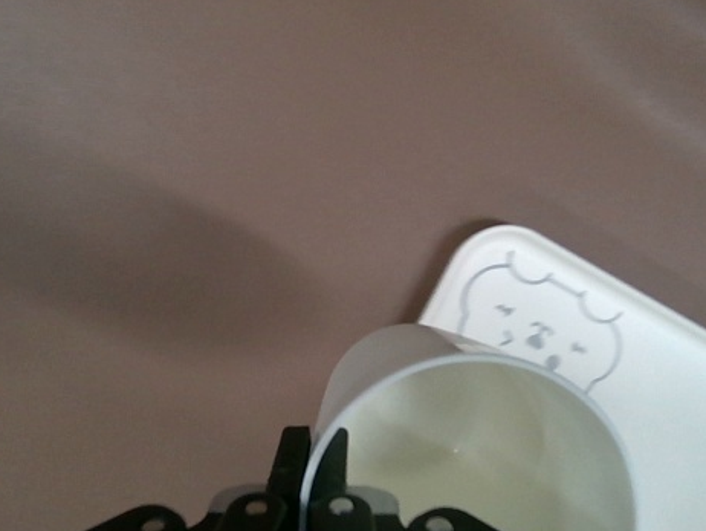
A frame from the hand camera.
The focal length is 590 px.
Estimate how far from the lens the surface at x=90, y=438 is. Report lengths in m. Reply in plain English. Around 0.304 meters.
Tell me the distance from the camera to the surface at x=508, y=517. Report lengths in m. Reply in plain English. Its depth is about 0.188 meters.
So how far away from us is the surface at x=330, y=337 in this picture, in m? Reply in plain English. I'd estimate 0.315 meters.
Along the viewing direction, how far away is the surface at x=431, y=86, in m? Reply in plain English. Close to 0.308 meters.
Measure the straight-line distance from the surface at x=330, y=337 to the surface at x=508, y=517. Report lengths in m. Reply in plain English. Somewhere around 0.147 meters.
